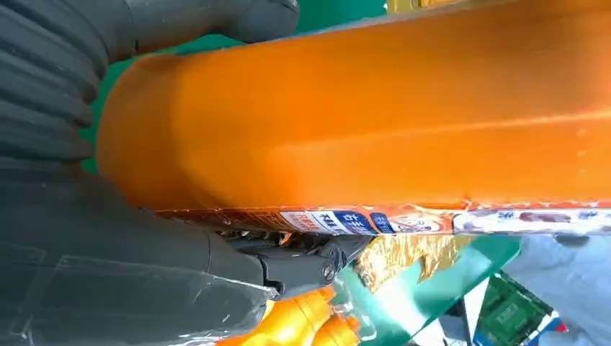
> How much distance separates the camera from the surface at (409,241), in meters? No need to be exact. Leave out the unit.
0.46
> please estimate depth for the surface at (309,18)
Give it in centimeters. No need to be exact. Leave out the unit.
22
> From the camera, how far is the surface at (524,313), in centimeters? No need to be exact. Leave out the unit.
226
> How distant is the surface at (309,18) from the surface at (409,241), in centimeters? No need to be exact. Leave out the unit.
35
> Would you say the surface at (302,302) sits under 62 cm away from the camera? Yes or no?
Yes.
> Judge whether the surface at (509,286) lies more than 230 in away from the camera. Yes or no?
No.
